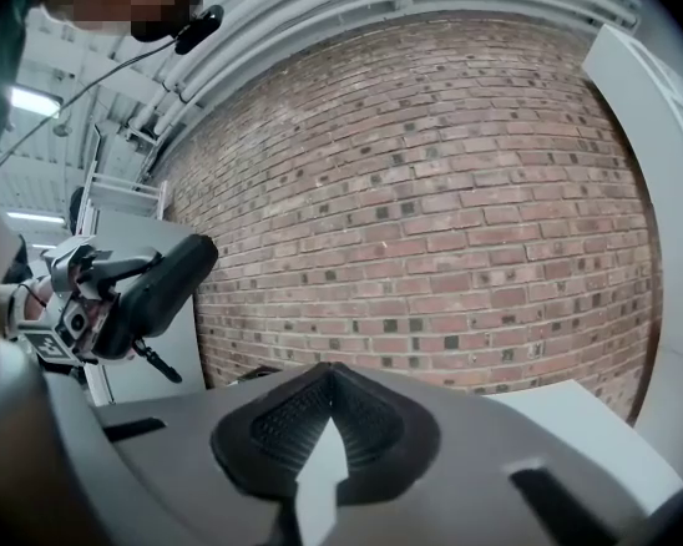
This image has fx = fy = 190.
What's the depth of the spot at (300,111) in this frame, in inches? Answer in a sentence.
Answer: Its depth is about 27.4 in.
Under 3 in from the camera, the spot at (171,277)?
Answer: no
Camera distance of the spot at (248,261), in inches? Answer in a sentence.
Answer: The camera is 30.5 in from the spot at (248,261).
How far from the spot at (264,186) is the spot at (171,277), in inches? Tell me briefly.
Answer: Looks like 28.7 in.
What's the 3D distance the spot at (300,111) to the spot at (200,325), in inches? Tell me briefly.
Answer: Best guess: 50.2 in.
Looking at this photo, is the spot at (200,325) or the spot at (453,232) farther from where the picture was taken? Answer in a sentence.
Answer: It would be the spot at (200,325).
